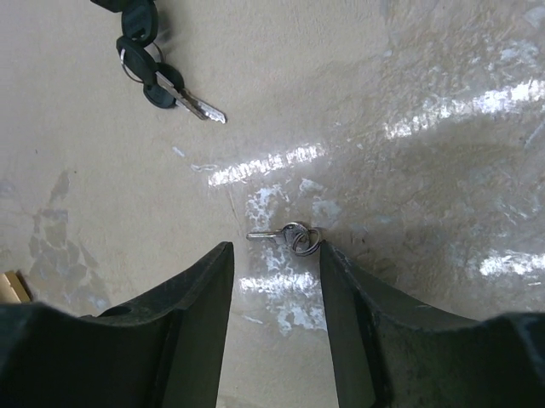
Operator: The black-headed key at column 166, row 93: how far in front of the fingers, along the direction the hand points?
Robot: 7.5 cm
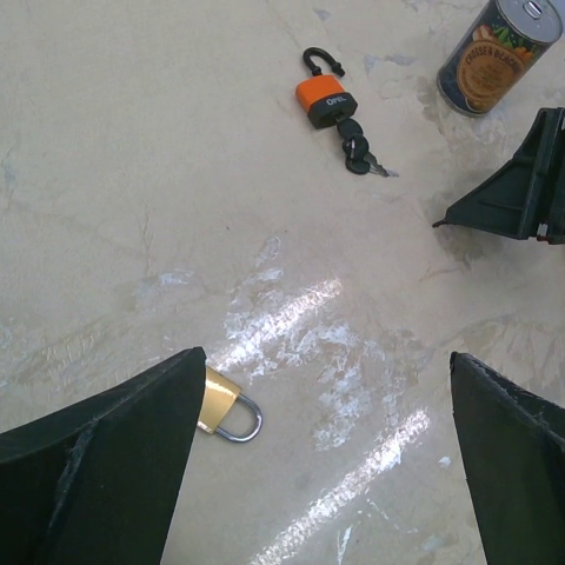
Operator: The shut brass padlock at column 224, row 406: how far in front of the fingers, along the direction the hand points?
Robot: 6.6 cm
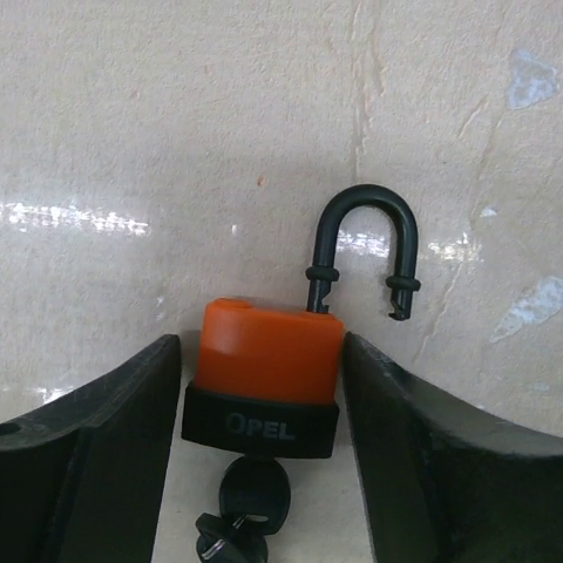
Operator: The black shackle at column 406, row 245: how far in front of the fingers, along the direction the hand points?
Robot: 2.0 cm
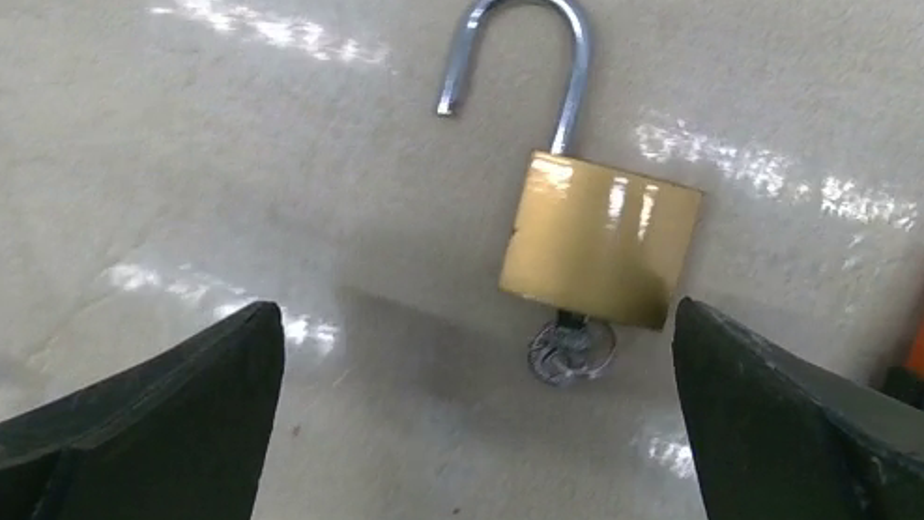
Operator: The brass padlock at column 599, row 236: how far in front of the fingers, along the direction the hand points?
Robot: 1.4 cm
